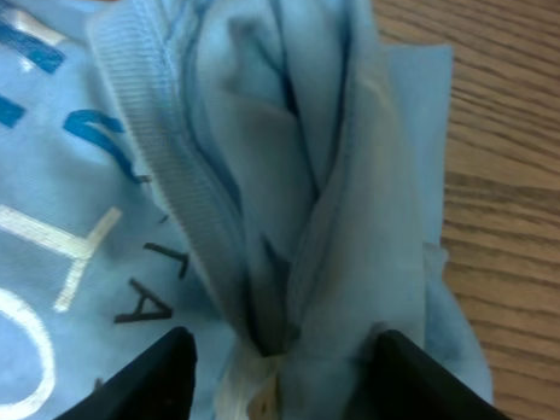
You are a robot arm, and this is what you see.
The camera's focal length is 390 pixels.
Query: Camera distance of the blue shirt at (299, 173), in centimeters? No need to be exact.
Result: 10
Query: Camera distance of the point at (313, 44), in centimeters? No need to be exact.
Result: 10
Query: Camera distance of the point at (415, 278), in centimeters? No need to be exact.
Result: 9
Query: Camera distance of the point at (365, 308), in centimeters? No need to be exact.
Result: 9
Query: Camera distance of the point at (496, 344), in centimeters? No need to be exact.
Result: 16
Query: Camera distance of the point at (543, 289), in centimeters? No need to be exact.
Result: 15
